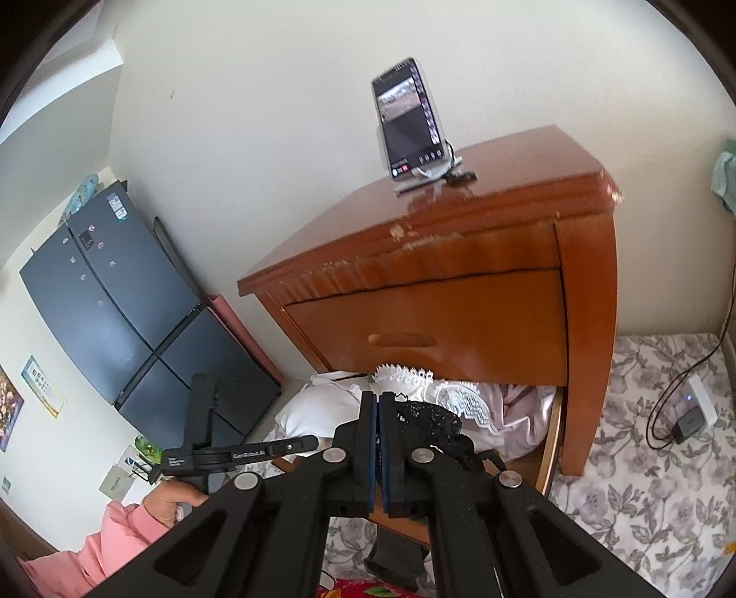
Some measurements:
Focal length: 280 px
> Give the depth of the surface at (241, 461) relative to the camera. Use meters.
I'd estimate 0.223 m.
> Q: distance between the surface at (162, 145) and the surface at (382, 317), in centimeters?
Roughly 137.9 cm.
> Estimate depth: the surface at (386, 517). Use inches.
Close to 9.7 in.
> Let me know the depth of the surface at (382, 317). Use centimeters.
Maybe 33.1 cm.
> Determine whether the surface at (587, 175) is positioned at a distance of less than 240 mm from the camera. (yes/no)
yes
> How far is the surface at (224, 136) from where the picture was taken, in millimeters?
That's 697 mm.
